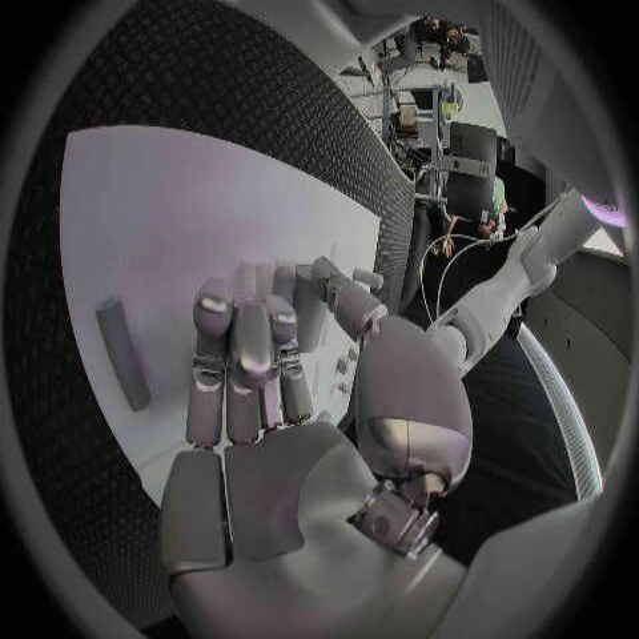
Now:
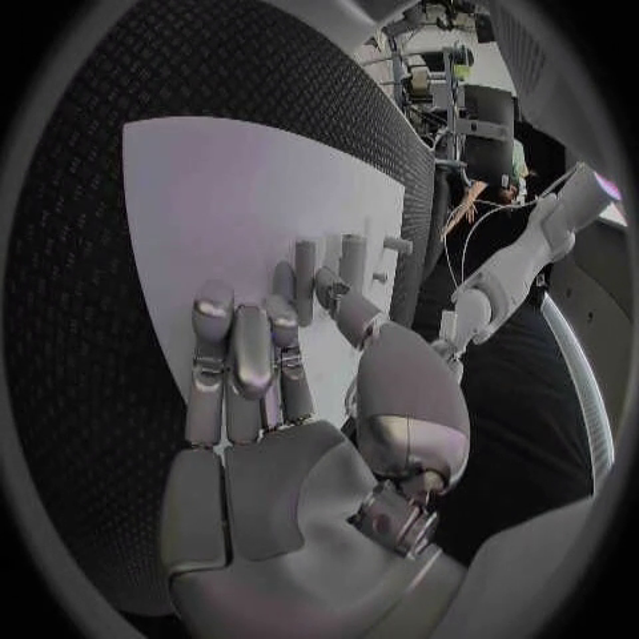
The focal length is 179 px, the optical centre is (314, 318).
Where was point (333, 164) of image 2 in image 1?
[300, 188]
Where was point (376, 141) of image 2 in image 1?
[353, 169]
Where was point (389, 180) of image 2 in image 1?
[364, 211]
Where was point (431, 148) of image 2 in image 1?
[412, 181]
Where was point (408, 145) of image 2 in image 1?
[388, 177]
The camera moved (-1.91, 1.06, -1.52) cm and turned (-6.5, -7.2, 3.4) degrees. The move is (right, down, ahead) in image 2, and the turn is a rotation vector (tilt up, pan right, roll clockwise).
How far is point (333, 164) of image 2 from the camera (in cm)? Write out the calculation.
Match in image 1: (300, 188)
Lens distortion: too large to triangulate
Depth by eye ≈ 14.7 cm
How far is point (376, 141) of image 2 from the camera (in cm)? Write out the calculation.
Match in image 1: (353, 169)
Lens distortion: too large to triangulate
Depth by eye ≈ 19.0 cm
